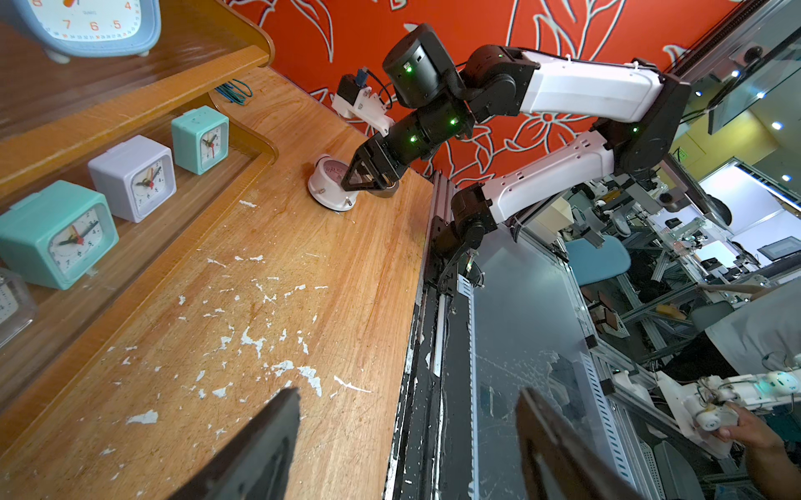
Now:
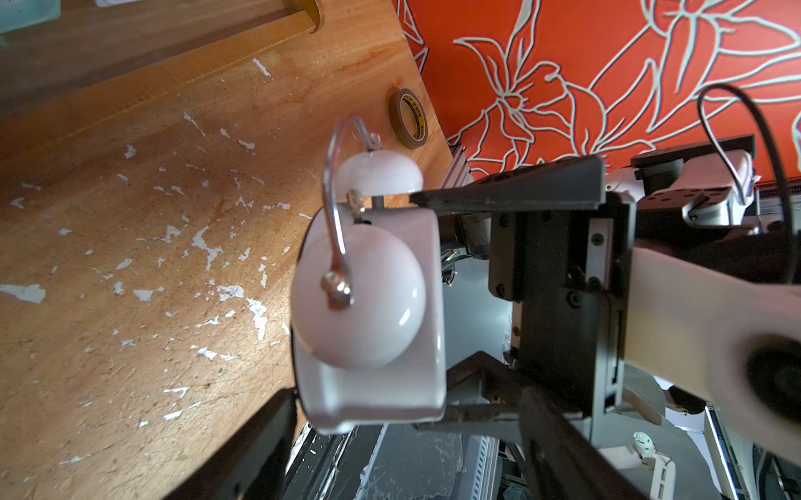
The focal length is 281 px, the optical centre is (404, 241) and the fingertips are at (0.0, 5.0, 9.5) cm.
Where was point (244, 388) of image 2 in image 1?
[321, 440]
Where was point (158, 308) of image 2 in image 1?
[233, 398]
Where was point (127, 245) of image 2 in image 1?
[198, 361]
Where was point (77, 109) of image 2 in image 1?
[142, 285]
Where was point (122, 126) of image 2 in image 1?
[172, 285]
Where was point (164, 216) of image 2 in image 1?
[216, 331]
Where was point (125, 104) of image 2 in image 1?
[168, 269]
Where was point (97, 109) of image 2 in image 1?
[154, 280]
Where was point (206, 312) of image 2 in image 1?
[269, 389]
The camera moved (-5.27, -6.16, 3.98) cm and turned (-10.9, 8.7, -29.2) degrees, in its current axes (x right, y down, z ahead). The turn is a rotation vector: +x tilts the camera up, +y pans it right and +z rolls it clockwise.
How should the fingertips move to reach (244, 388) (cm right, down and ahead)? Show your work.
Same point in image 1: (321, 440)
Lens distortion: small
Corrected for the turn = (321, 440) rotated by (10.9, -8.7, 29.2) degrees = (209, 310)
Parallax in y = 310 - 388 = -78 px
Pixels from centre = 310 - 241 = 69 px
Depth = (focal length * move down - pixels from centre * move ahead) / parallax = (281 * (-6.16) - 69 * 3.98) / (-78) = (-1730.96 - 274.62) / (-78) = -2005.58 / (-78) = 25.7 cm
Right of the camera: about -14.7 cm
Down from the camera: about 12.5 cm
From the fingertips = (right, down, depth) - fingertips = (-14.7, 12.5, 25.7) - (0.0, 5.0, 9.5) = (-14.7, 7.5, 16.2) cm
Between the fingers? no
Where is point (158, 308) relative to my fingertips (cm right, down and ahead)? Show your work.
Same point in image 1: (233, 398)
Lens distortion: small, but non-square pixels can throw off triangulation
Depth: about 20.8 cm
Right of the camera: about -18.3 cm
Down from the camera: about 4.6 cm
From the fingertips = (right, down, depth) - fingertips = (-18.3, 4.6, 20.8) - (0.0, 5.0, 9.5) = (-18.3, -0.4, 11.3) cm
Between the fingers? no
